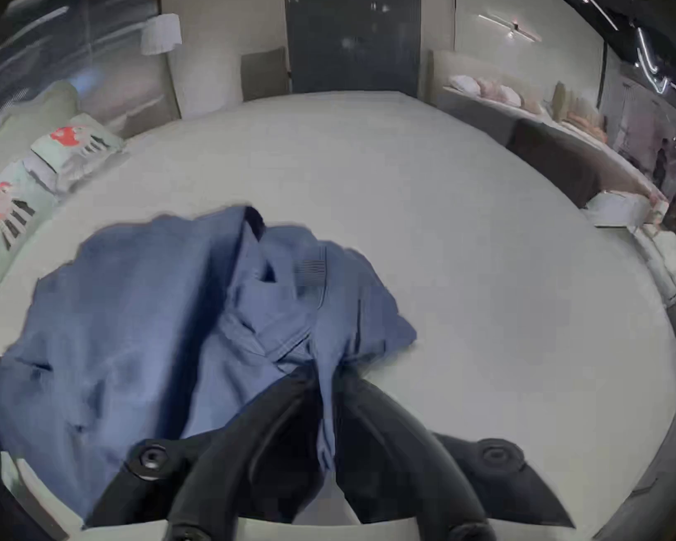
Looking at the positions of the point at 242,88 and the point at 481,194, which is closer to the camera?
the point at 481,194

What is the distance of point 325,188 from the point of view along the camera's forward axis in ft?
0.911

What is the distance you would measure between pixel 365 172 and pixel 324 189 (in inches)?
2.82

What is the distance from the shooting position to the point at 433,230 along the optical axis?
0.224 metres

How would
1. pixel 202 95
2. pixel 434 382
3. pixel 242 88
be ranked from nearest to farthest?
pixel 434 382
pixel 242 88
pixel 202 95

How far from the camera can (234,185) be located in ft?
0.964

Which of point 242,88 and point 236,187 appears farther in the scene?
point 242,88

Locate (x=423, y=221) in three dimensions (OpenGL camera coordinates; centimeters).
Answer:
(9.0, 5.0, -23.2)

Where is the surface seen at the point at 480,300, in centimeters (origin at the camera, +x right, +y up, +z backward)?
(11.6, -2.5, -16.9)

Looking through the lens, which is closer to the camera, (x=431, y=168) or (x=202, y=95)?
(x=431, y=168)

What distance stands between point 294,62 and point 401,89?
1.244m

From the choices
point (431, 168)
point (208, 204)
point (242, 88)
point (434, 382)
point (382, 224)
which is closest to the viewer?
point (434, 382)

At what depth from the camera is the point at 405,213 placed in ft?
0.792

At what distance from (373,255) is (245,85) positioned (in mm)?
1990

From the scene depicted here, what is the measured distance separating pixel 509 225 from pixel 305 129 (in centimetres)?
44.5

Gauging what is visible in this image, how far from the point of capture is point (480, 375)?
0.428 ft

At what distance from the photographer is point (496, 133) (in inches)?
50.81

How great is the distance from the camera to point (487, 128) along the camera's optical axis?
1.377 meters

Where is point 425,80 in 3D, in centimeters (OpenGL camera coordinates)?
(103.7, 218.2, -202.6)

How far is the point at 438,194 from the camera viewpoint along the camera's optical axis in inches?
10.63

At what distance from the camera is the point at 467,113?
5.183 ft

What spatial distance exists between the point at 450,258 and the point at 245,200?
23.7cm

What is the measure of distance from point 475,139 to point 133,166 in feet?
2.991
